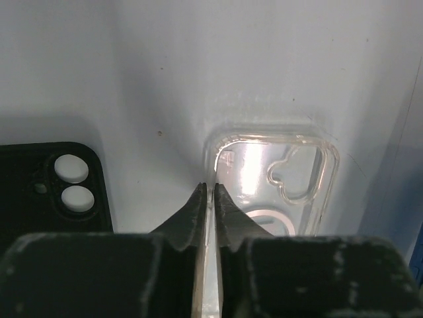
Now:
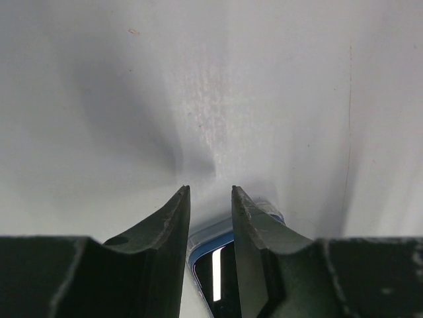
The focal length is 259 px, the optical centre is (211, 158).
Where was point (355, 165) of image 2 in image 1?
[422, 86]
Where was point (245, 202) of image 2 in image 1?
on the gripper
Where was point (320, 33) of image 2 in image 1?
out of view
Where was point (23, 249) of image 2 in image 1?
on the gripper
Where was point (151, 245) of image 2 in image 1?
on the gripper
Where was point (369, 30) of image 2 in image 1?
out of view
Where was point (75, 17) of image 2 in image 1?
out of view
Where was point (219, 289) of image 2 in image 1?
hidden
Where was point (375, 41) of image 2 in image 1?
out of view
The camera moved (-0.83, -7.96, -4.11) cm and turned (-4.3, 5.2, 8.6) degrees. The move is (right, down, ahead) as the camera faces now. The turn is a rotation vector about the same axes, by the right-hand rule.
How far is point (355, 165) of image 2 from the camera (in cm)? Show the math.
In image 1: (422, 86)
Lens distortion: too large to triangulate
Depth by eye ≈ 20.3 cm
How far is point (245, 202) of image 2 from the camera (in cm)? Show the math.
In image 1: it moves with the camera, so can't triangulate
Depth by eye ≈ 11.3 cm
